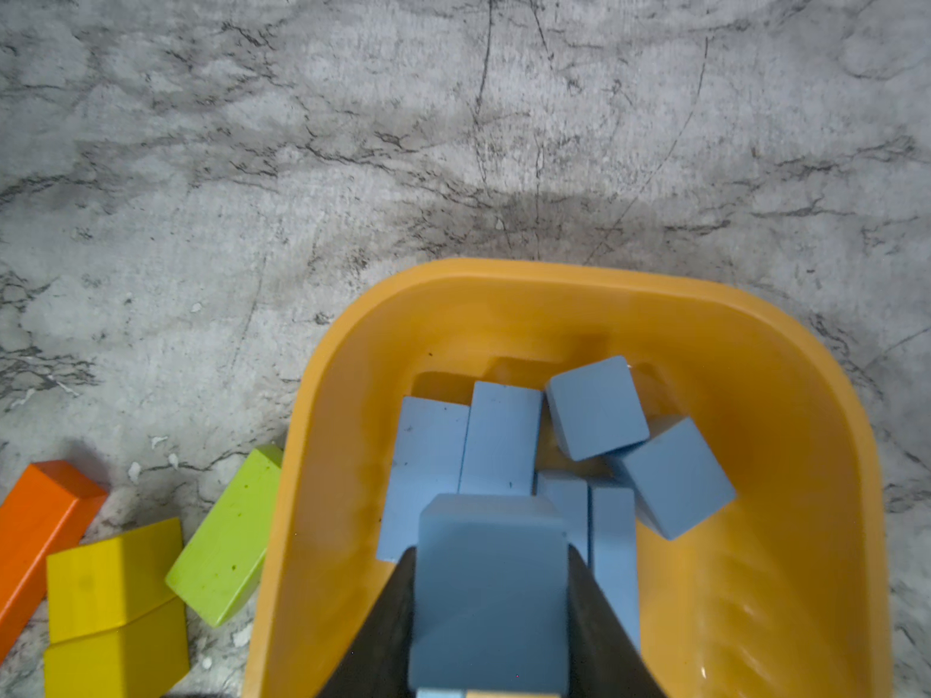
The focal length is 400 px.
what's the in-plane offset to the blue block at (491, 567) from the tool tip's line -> Left 0.0 cm and up 1.5 cm
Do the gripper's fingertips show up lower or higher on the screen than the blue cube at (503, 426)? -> Lower
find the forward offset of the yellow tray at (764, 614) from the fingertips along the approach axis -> 2.3 cm
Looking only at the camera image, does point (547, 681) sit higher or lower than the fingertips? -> Lower
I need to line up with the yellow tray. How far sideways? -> Right 9.5 cm
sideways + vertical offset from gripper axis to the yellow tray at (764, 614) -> Right 9.5 cm and down 5.3 cm
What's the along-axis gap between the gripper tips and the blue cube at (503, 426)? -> 6.8 cm
